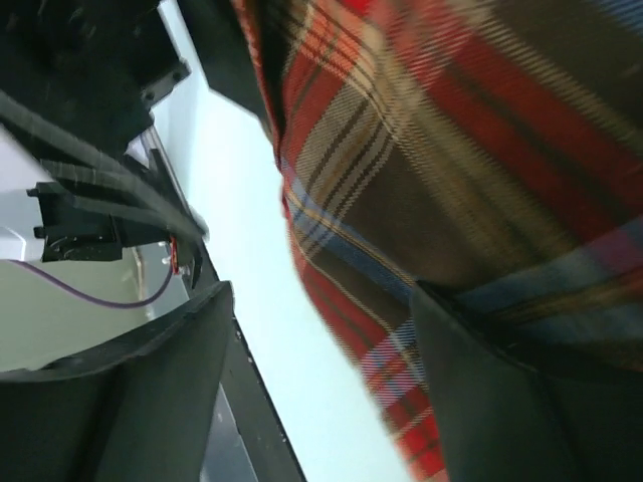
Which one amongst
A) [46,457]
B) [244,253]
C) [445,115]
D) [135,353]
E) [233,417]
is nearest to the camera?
[46,457]

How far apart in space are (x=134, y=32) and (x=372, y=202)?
150 mm

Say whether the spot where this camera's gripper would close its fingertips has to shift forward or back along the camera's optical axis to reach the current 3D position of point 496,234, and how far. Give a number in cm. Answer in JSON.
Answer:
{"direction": "back", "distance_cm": 4.3}

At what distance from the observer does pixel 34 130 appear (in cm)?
16.2

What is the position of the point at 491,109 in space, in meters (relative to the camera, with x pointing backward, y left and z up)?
(-0.099, -0.042, 0.031)

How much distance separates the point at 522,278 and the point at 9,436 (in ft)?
0.361

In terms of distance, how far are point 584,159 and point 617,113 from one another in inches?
0.42

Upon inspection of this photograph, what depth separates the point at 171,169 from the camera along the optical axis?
49.5 centimetres

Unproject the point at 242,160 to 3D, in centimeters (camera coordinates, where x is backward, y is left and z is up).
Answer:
(-30.9, 6.5, 5.7)

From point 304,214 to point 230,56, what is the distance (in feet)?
0.311

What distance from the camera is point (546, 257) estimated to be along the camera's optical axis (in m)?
0.100

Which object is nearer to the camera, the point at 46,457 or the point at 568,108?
the point at 46,457

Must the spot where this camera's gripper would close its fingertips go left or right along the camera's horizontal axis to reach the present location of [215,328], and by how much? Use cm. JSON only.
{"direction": "left", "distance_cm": 3.4}

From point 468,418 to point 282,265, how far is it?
20.1 centimetres

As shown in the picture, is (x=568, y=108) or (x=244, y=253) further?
(x=244, y=253)

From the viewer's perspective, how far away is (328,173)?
0.508 ft

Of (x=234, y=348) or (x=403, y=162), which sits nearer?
(x=403, y=162)

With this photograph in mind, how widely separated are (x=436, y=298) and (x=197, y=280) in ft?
1.351

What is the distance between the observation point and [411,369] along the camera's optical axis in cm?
15.2

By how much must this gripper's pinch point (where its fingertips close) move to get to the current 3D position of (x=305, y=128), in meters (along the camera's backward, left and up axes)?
(-0.009, 0.007, 0.059)

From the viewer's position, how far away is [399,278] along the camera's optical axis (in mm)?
144

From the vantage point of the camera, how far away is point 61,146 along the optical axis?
168 mm

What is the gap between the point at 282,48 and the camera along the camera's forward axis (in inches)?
6.45

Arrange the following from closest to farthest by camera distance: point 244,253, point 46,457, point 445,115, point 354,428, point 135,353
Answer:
point 46,457 → point 135,353 → point 445,115 → point 354,428 → point 244,253

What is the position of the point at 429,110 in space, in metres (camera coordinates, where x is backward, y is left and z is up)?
(-0.111, -0.029, 0.034)

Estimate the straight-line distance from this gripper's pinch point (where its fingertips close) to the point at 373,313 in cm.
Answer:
2.9

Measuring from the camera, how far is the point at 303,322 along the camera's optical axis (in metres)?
0.272
